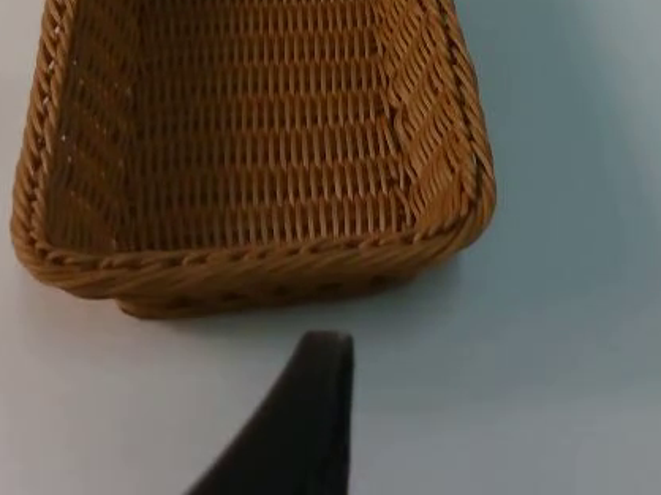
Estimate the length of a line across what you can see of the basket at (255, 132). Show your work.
Physical size ≈ 19.7 cm
Opposite edges: (32, 85), (473, 75)
Size in pixels = √((473 - 32)² + (85 - 75)²) = 441 px
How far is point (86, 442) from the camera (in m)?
0.393
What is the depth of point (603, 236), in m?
0.469
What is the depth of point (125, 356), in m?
0.419
